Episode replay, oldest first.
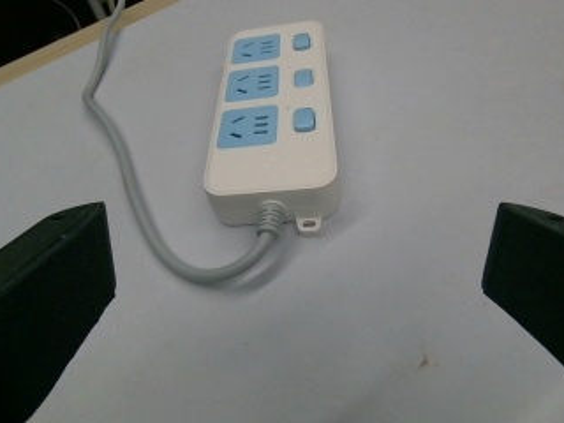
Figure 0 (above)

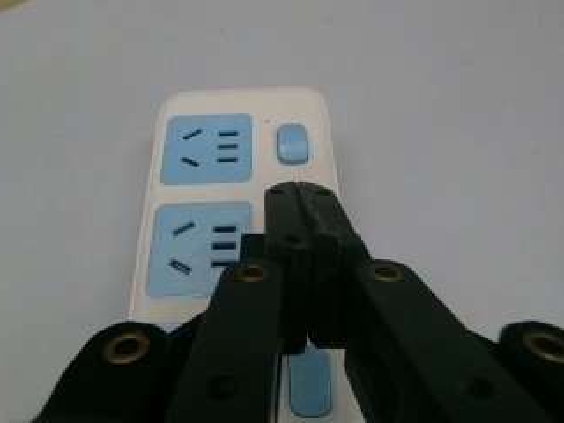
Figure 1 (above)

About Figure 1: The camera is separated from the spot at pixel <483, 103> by 0.198 m.
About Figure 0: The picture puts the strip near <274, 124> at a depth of 0.219 m.
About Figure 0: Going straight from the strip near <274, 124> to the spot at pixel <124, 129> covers 0.134 m.
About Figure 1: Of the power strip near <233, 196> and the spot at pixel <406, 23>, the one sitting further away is the spot at pixel <406, 23>.
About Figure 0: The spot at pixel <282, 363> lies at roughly 0.167 m from the camera.
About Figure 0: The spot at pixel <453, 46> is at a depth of 0.287 m.
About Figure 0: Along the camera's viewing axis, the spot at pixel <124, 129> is 0.286 m out.
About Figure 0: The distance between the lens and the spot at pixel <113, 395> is 0.169 m.
